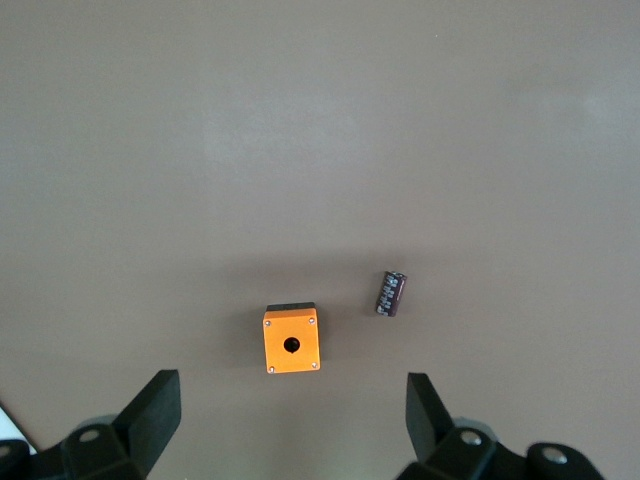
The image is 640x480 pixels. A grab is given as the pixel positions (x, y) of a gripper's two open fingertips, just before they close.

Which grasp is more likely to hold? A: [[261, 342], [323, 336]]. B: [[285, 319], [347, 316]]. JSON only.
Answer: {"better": "A", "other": "finger_hits_object"}

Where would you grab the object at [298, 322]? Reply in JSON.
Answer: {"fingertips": [[260, 337], [323, 333]]}

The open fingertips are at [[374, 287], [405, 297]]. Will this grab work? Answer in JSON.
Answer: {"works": true}

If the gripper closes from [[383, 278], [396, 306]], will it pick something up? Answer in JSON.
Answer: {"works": false, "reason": "too_narrow"}

